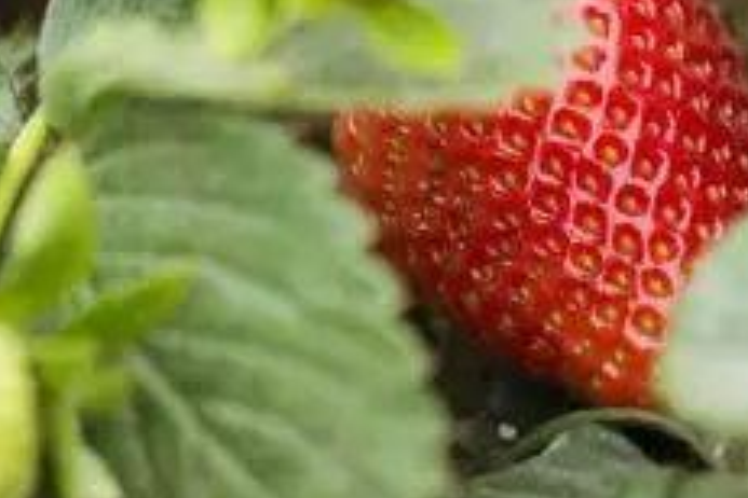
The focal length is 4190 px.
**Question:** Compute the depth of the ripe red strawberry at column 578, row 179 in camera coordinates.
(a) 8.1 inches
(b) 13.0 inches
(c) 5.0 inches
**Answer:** (b)

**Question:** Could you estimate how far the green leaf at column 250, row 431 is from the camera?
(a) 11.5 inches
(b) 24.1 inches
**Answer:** (a)

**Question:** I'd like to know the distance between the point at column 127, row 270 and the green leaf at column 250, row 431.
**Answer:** 0.6 inches

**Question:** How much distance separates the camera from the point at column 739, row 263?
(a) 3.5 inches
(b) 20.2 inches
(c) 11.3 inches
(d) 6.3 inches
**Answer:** (c)

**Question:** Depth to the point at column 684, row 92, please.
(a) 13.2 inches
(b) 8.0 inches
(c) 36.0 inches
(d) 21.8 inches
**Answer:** (a)

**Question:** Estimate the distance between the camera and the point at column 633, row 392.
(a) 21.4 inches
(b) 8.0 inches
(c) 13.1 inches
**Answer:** (c)

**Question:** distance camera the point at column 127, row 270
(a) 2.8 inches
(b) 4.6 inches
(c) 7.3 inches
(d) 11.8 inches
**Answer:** (d)

